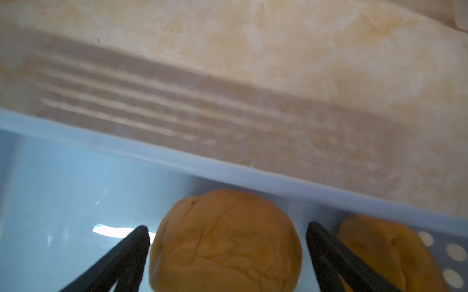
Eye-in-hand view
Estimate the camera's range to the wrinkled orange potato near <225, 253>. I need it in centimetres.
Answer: 8.2 cm.
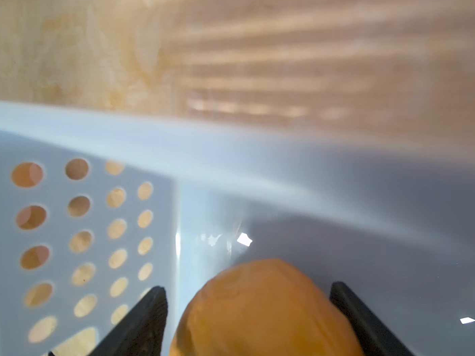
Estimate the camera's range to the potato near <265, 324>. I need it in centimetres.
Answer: 6.8 cm.
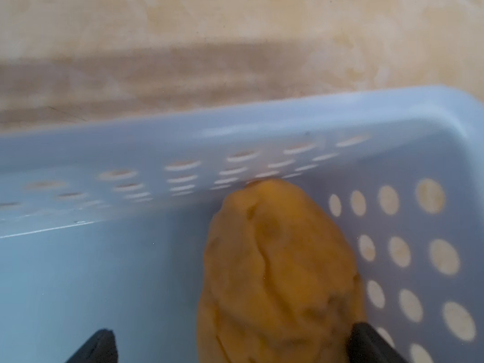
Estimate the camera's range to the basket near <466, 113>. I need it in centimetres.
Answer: 6.9 cm.
